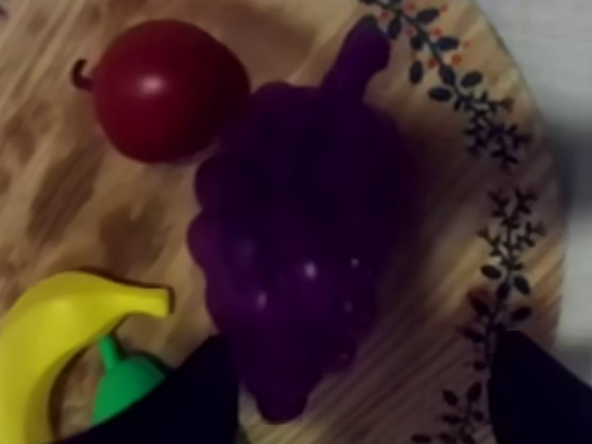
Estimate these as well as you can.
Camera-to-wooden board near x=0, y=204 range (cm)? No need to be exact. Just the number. 25
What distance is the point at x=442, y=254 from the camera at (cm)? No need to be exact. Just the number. 20
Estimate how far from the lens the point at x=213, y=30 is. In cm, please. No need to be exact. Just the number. 21
